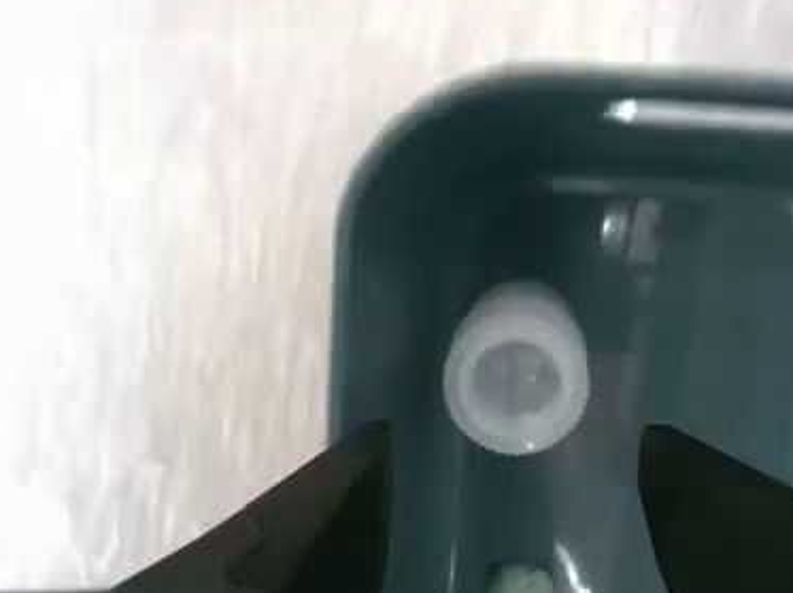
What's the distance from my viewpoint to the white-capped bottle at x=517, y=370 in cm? 15.6 cm
